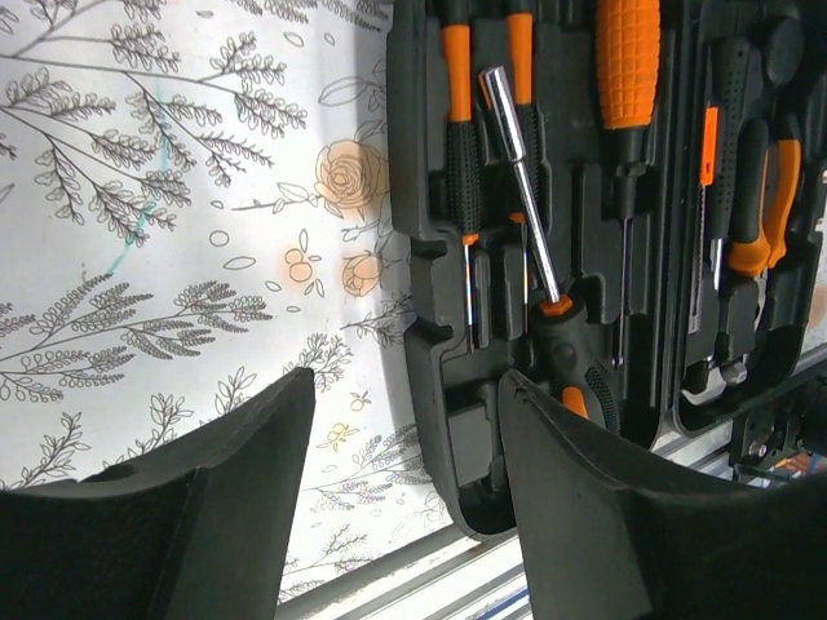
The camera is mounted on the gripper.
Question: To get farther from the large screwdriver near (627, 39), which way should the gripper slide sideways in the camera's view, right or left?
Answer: left

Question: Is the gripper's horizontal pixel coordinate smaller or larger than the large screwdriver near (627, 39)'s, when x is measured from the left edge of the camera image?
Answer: smaller

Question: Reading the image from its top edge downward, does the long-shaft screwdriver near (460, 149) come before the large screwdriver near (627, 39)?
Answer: no

